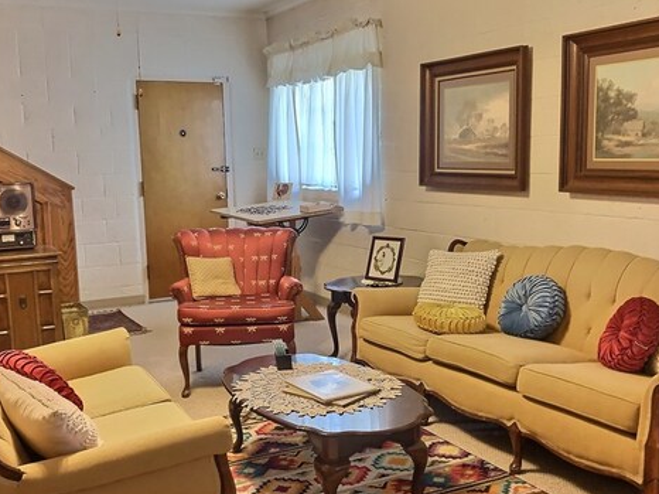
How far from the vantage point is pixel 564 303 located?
3637 millimetres

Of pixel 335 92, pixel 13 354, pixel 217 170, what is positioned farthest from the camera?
pixel 217 170

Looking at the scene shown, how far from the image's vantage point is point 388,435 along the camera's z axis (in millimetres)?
2626

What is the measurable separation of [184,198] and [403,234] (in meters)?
2.43

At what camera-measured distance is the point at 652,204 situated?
11.9ft

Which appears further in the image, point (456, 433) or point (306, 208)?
point (306, 208)

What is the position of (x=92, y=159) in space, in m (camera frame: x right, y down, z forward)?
(-2.04, -0.76, 6.48)

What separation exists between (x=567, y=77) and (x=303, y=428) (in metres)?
2.43

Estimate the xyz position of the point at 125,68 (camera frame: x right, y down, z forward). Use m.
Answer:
(-1.78, -1.55, 6.57)

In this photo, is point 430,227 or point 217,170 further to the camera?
point 217,170

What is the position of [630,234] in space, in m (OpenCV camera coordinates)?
(1.47, -0.06, 3.76)

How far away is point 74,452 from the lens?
81.8 inches

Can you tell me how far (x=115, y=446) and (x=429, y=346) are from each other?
1985mm

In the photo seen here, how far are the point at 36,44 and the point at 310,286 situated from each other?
10.1 feet

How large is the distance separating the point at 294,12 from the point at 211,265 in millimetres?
2953

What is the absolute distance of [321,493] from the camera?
295 centimetres

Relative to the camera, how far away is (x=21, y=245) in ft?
16.7

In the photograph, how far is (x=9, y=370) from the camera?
249 cm

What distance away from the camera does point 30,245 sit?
5116mm

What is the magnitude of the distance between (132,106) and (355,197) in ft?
7.36

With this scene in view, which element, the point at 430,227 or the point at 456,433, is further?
the point at 430,227

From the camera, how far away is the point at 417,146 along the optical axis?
5219 mm

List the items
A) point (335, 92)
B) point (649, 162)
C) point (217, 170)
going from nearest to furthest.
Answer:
point (649, 162)
point (335, 92)
point (217, 170)
